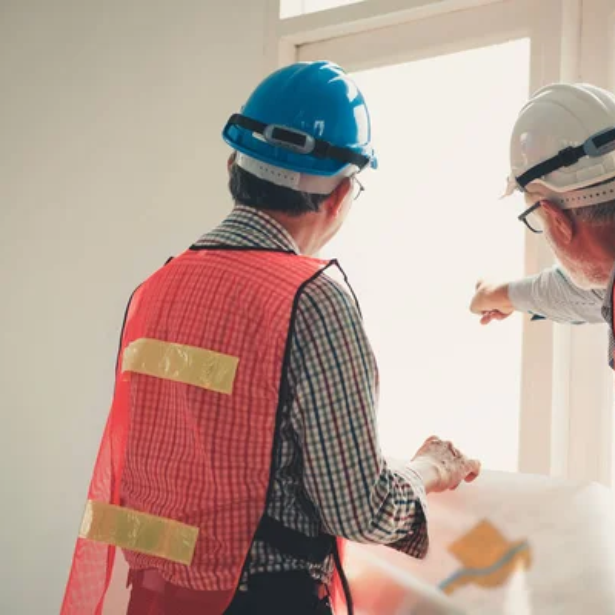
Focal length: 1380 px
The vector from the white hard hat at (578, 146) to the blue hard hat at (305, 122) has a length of 0.49 m.
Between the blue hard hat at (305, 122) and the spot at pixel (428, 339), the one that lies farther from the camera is the spot at pixel (428, 339).
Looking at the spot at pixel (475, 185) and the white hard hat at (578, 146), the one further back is the spot at pixel (475, 185).
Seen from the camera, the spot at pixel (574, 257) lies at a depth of 2.52 m.
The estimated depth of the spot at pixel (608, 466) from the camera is 3.34 m.
